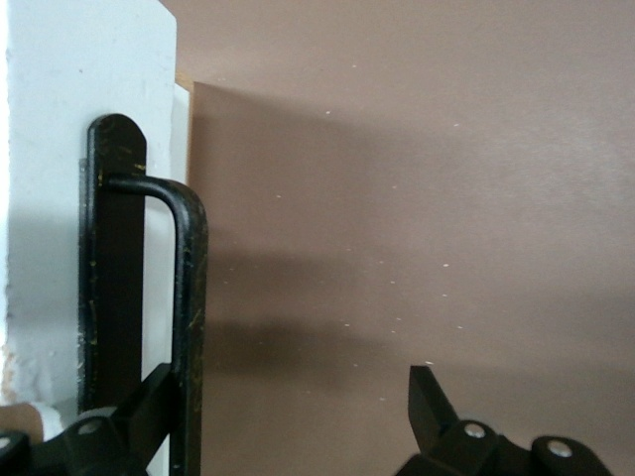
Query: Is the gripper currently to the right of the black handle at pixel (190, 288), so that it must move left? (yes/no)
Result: yes
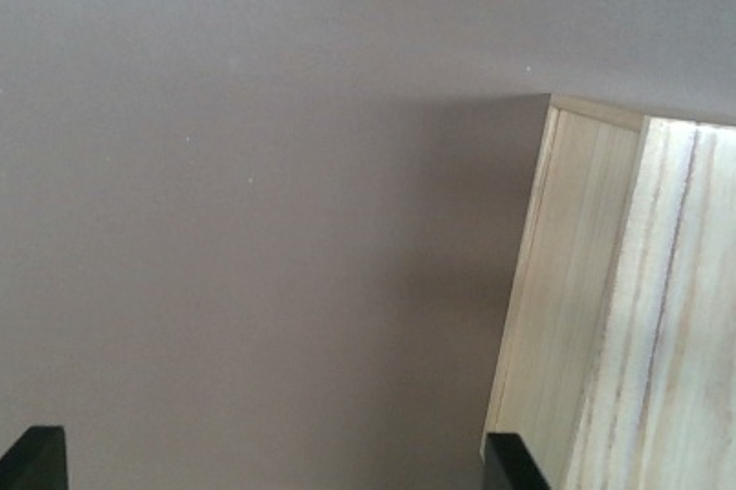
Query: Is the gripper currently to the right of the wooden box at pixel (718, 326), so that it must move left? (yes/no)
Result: no
